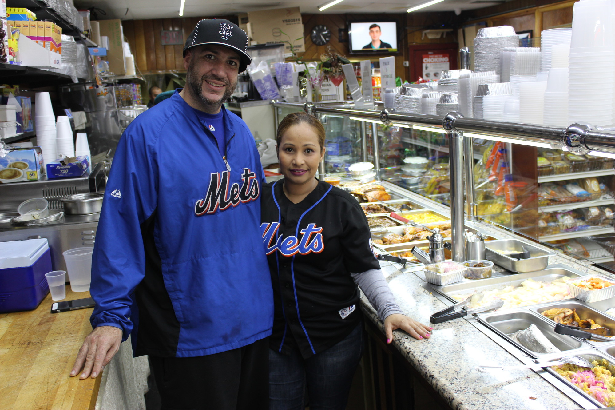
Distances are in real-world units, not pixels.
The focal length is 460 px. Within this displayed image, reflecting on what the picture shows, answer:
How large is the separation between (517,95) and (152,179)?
140cm

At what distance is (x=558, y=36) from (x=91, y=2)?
835cm

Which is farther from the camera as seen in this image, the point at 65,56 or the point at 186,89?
the point at 65,56

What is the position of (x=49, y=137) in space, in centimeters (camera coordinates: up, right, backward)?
(47, -181, -325)

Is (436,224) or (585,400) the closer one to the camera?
(585,400)

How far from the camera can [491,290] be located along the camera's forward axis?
1.95 metres

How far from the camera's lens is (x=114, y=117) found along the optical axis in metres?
4.78

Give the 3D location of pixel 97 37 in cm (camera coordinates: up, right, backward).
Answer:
(212, -266, -589)

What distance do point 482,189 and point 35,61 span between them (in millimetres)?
3140

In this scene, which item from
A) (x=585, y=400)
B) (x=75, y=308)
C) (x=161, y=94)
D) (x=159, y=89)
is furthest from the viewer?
(x=159, y=89)

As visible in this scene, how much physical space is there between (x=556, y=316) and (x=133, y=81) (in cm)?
904

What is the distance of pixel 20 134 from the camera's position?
10.4 feet

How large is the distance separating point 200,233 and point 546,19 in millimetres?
10112

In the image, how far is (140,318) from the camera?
62.1 inches

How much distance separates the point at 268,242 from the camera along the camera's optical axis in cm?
176

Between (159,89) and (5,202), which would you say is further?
(159,89)

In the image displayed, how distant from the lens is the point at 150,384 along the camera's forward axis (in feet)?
11.1

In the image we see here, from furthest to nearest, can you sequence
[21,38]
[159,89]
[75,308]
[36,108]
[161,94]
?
[159,89] → [161,94] → [36,108] → [21,38] → [75,308]

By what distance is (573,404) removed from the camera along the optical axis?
3.88ft

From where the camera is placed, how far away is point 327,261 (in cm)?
175

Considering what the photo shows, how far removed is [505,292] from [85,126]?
438 cm

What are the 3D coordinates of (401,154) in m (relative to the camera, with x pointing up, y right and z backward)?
(0.44, 0.83, -4.07)

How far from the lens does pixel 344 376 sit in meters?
1.80
